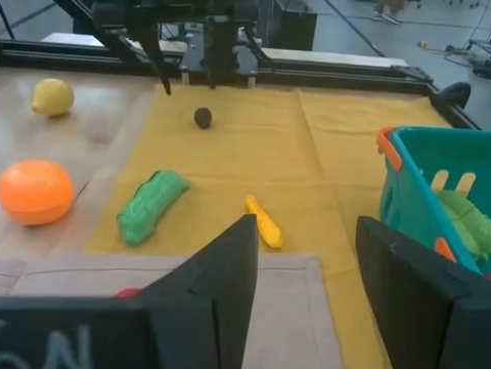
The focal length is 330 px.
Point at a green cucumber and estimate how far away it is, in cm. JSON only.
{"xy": [163, 189], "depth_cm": 30.1}
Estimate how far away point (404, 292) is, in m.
0.075
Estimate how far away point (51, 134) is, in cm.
38.9
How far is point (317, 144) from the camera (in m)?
0.423
